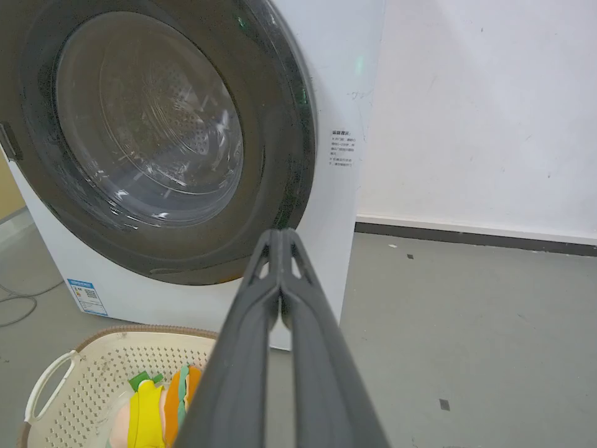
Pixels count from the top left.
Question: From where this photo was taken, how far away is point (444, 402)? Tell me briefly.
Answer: Estimated at 59.9cm.

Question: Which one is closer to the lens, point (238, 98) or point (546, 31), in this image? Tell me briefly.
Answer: Point (238, 98), it seems.

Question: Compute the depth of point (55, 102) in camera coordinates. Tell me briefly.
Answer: That's 41.9cm.

